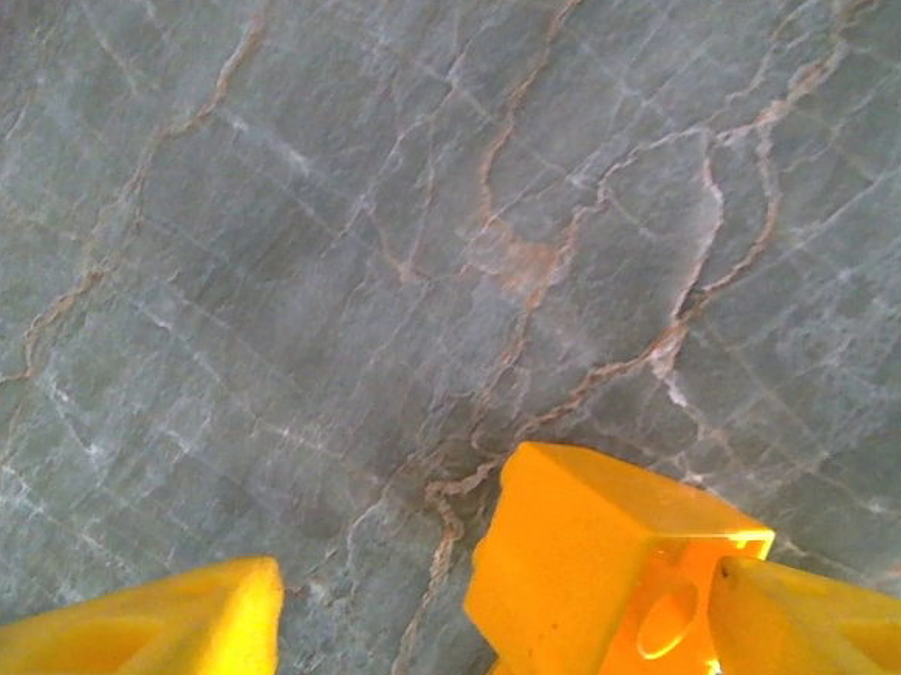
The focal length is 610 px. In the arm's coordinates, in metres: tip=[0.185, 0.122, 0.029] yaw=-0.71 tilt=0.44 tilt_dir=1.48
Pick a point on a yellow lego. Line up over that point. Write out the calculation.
Yellow lego: pixel (598, 556)
Spot straight below the gripper: (505, 573)
Offset right in the picture ~ 0.015 m
Offset up in the picture ~ 0.007 m
Picture right, in the arm's axes = (cos(yaw), sin(yaw)) = (cos(-0.71), sin(-0.71)) = (0.758, -0.652)
Picture up, in the arm's axes = (-sin(yaw), cos(yaw)) = (0.652, 0.758)
Move = offset right * picture right + offset up * picture up = 0.015 * (0.758, -0.652) + 0.007 * (0.652, 0.758) = (0.016, -0.004) m
Goal = tip + move = (0.185, 0.122) + (0.016, -0.004) = (0.201, 0.118) m
Distance to move = sqrt(0.016**2 + (-0.004)**2) = 0.016 m
Lined up already (within 0.02 m)? 0.016 < 0.02, so yes
